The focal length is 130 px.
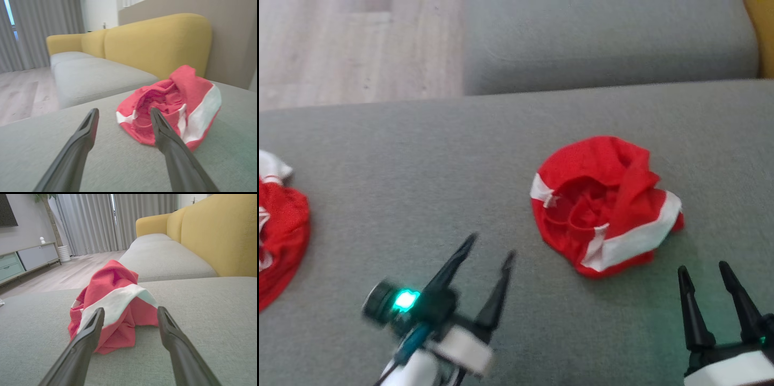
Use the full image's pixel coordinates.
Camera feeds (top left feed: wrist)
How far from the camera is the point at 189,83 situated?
0.22 meters

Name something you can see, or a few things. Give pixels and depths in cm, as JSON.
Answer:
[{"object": "garment", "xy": [193, 90], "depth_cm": 21.3}]

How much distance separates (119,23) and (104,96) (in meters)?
1.54

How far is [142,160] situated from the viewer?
206 mm

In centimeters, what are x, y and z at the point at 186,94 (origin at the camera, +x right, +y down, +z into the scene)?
(9.6, -0.2, 21.8)

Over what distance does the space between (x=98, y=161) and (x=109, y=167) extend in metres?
0.02

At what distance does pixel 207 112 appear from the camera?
207mm

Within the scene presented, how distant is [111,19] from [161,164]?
7.133ft

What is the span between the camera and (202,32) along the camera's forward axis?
753mm

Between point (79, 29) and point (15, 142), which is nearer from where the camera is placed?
point (15, 142)

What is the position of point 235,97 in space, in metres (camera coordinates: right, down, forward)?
(0.342, 0.006, 0.419)

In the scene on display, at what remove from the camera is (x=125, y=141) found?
0.24 m

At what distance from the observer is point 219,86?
0.52m

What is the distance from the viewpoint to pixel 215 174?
18.9 cm

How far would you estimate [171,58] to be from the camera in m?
0.77

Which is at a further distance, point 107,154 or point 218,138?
point 218,138

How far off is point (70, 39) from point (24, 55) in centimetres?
132.6

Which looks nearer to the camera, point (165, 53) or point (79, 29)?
point (165, 53)
